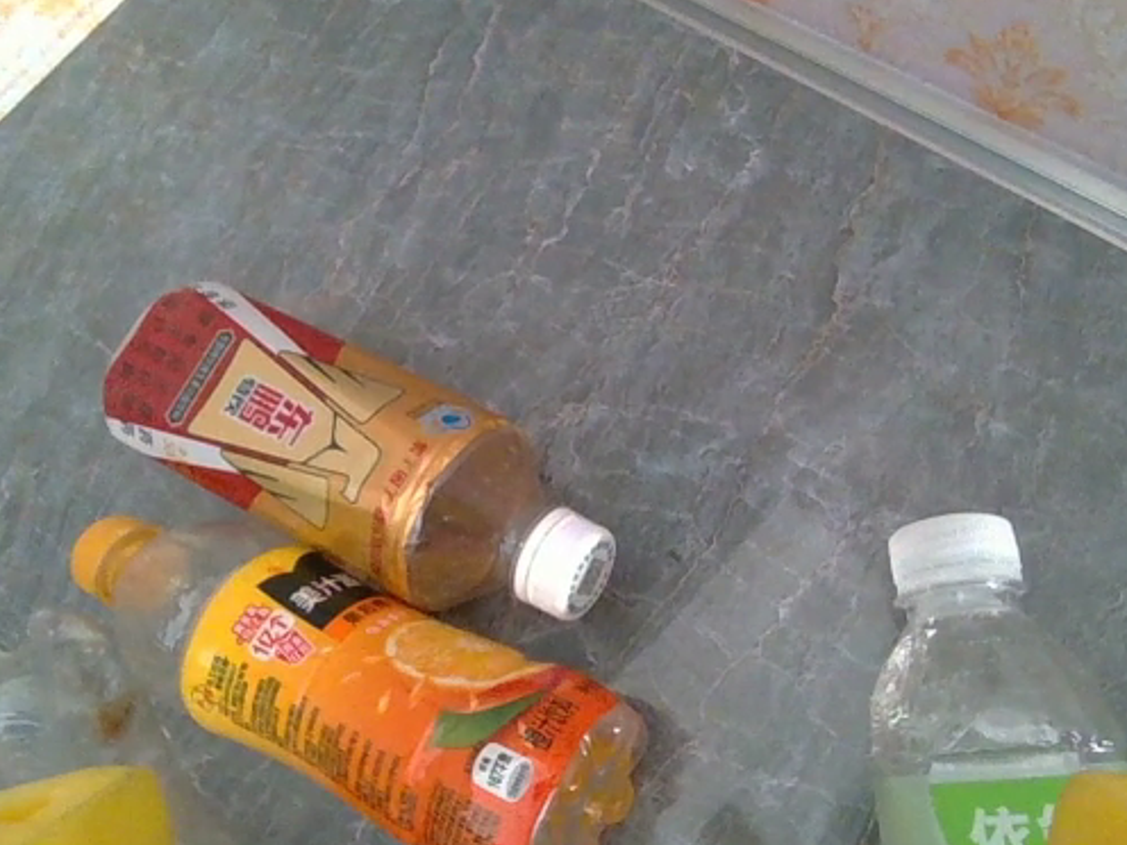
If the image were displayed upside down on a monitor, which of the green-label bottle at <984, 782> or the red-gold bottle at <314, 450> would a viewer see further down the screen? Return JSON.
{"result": "the red-gold bottle"}
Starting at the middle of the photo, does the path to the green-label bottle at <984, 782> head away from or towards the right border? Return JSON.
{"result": "towards"}
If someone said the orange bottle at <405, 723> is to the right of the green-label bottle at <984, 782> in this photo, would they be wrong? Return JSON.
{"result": "yes"}
